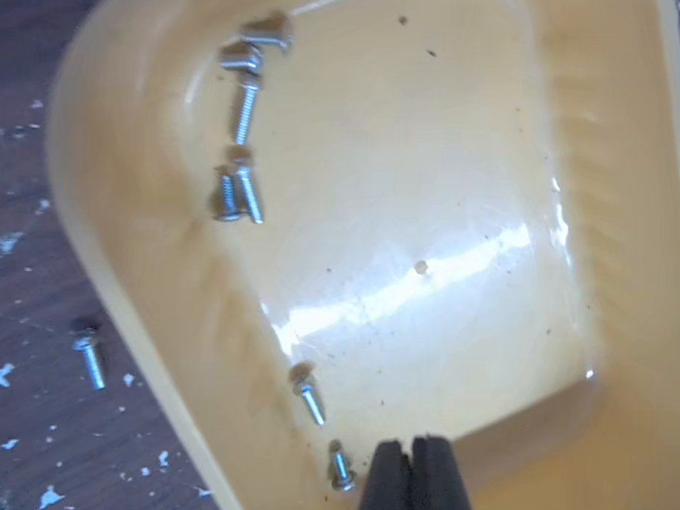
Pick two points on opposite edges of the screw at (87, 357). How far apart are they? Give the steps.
Physical size ≈ 2.2 cm
Opposite edges: (82, 332), (95, 388)
Apparent size = √((95 - 82)² + (388 - 332)²) = 57 px
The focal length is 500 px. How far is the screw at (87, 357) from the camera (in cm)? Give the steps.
Depth = focal length × physical size / apparent size = 500 × 2.2 / 57 = 19.3 cm
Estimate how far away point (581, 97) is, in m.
0.188
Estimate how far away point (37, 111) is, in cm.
16.9
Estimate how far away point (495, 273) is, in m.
0.218
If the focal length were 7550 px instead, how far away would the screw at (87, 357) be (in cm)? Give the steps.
Depth = focal length × physical size / apparent size = 7550 × 2.2 / 57 = 291.4 cm
